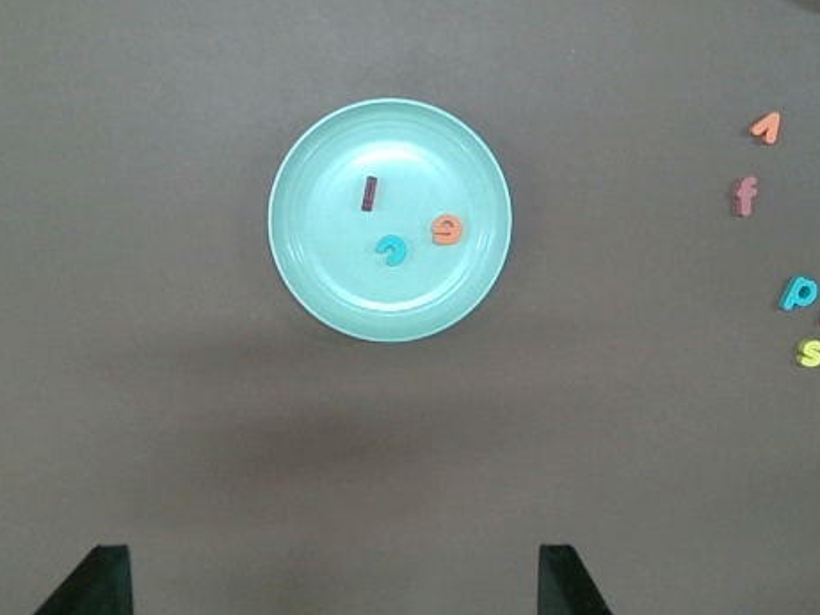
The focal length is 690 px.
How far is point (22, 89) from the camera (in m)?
0.55
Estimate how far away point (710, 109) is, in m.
0.58
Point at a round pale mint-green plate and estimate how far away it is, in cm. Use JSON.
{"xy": [433, 167], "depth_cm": 57.1}
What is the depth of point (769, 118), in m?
0.58
